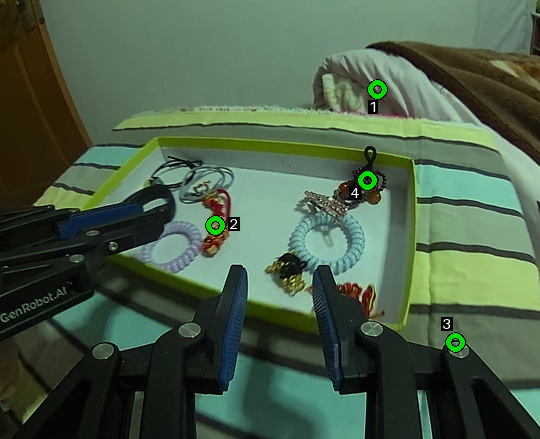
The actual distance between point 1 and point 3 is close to 52.1cm.
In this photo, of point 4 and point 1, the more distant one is point 1.
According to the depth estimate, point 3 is 6.7cm from the camera.
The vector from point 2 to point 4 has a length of 13.0cm.
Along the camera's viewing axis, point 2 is 23.5cm out.
